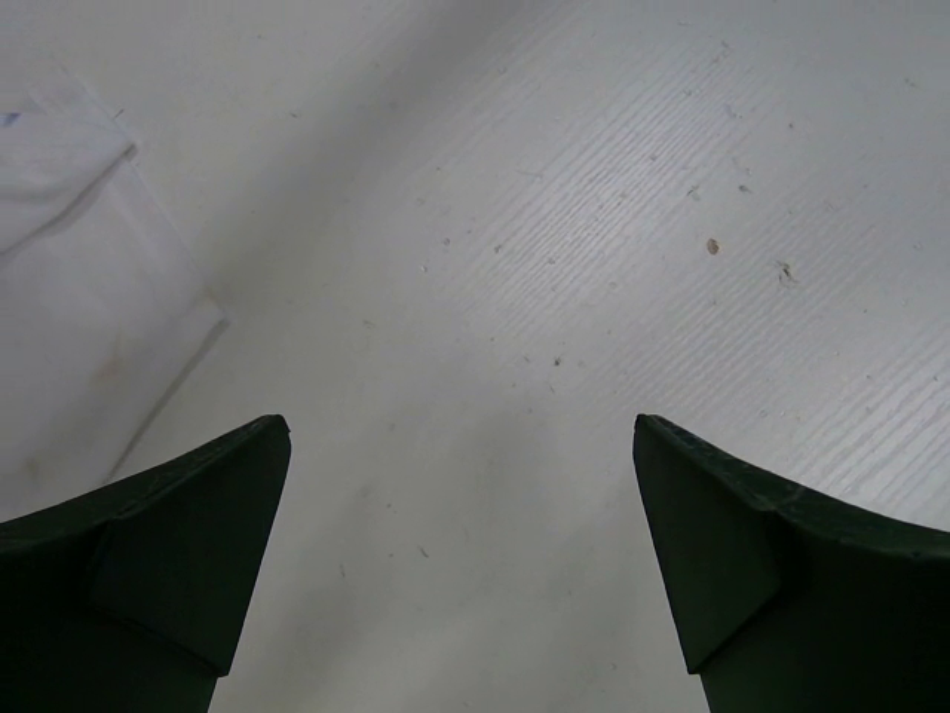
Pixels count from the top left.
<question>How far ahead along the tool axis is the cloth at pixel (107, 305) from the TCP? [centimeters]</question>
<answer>Still 8.5 centimetres.</answer>
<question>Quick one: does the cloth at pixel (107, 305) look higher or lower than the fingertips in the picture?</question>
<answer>The cloth at pixel (107, 305) is higher in the picture.</answer>
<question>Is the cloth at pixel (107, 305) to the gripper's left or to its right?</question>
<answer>Left for the cloth at pixel (107, 305).</answer>
